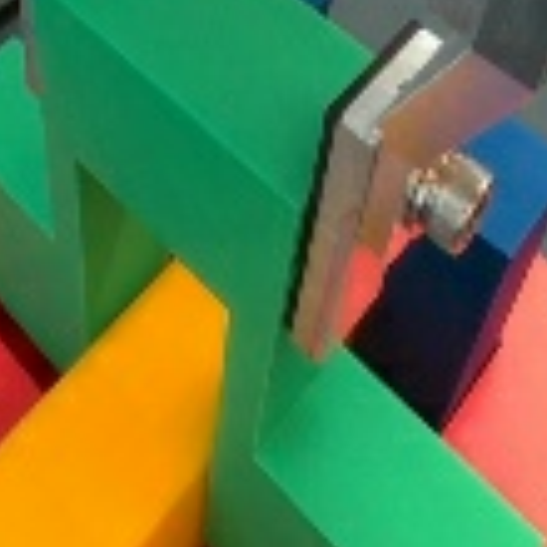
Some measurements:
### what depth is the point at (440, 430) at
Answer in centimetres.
Roughly 21.6cm.

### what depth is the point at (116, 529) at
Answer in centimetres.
Roughly 16.4cm.

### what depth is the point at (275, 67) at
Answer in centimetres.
Roughly 13.6cm.

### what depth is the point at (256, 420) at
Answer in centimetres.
Roughly 15.7cm.

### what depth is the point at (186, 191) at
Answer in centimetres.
Roughly 13.7cm.

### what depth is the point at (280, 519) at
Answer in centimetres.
Roughly 16.8cm.

